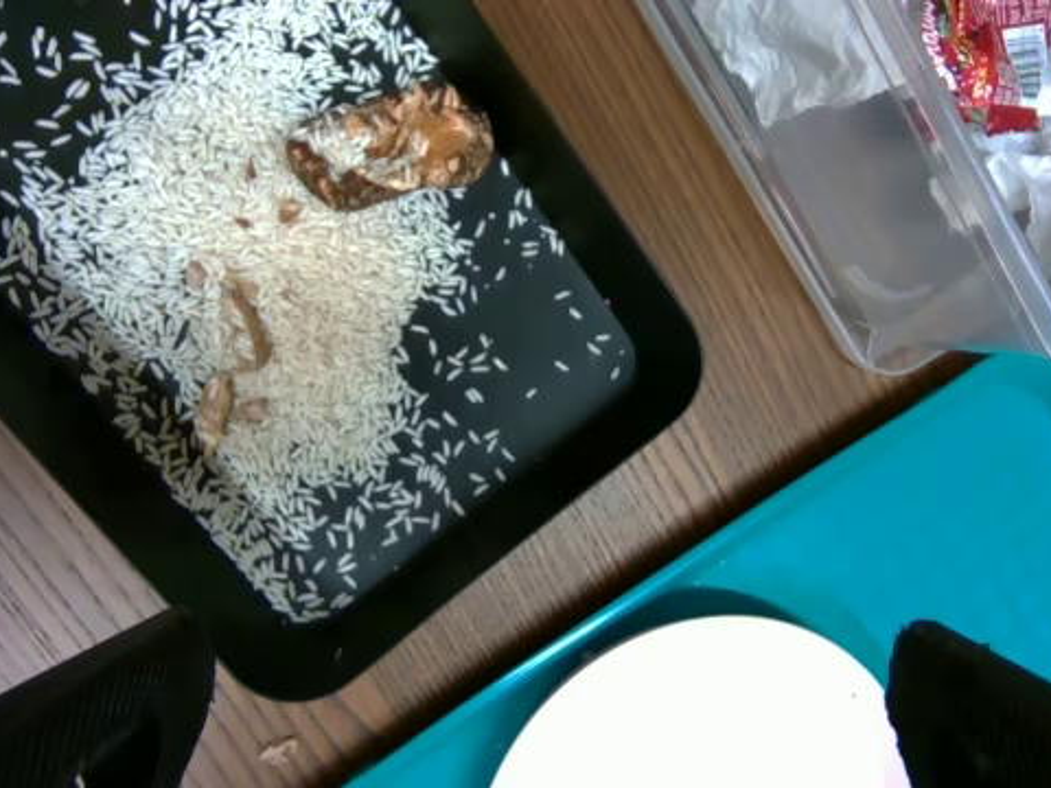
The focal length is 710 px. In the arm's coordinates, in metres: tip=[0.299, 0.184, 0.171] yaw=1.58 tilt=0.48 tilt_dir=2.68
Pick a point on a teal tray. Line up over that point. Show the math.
Teal tray: at (973, 524)
Where the gripper would land: (445, 471)
Error right in the picture ≈ 0.235 m
Error up in the picture ≈ -0.030 m
Picture right, in the arm's axes = (cos(yaw), sin(yaw)) = (cos(1.58), sin(1.58)) = (-0.009, 1.000)
Picture up, in the arm's axes = (-sin(yaw), cos(yaw)) = (-1.000, -0.009)
Move = error right · picture right + error up · picture up = 0.235 · (-0.009, 1.000) + (-0.030) · (-1.000, -0.009) = (0.028, 0.235) m
Goal = tip + move = (0.299, 0.184) + (0.028, 0.235) = (0.327, 0.419) m
Distance to move = √(0.028² + 0.235²) = 0.237 m
Lined up before the move (within 0.02 m)? 0.237 ≥ 0.02, so no
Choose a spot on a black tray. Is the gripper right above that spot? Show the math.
Black tray: at (296, 659)
Where the gripper would land: (445, 471)
Error right in the picture ≈ -0.052 m
Error up in the picture ≈ -0.062 m
Picture right, in the arm's axes = (cos(yaw), sin(yaw)) = (cos(1.58), sin(1.58)) = (-0.009, 1.000)
Picture up, in the arm's axes = (-sin(yaw), cos(yaw)) = (-1.000, -0.009)
Move = error right · picture right + error up · picture up = -0.052 · (-0.009, 1.000) + (-0.062) · (-1.000, -0.009) = (0.062, -0.051) m
Goal = tip + move = (0.299, 0.184) + (0.062, -0.051) = (0.361, 0.133) m
Distance to move = √(0.062² + (-0.051)²) = 0.080 m
Lined up (within 0.02 m)? 0.080 ≥ 0.02, so no
